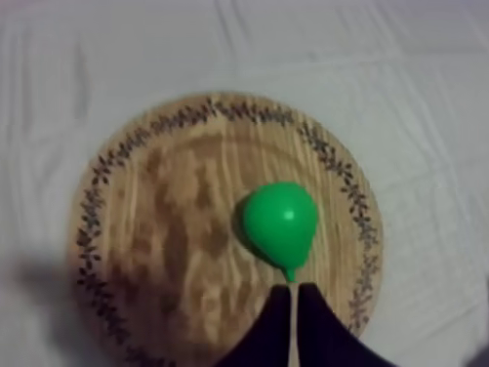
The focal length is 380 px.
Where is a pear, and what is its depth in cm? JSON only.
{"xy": [280, 223], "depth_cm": 32.6}
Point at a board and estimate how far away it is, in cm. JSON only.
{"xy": [173, 215], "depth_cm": 35.7}
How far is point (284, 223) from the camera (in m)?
0.326
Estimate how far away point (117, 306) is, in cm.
31.4
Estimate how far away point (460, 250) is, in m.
0.426
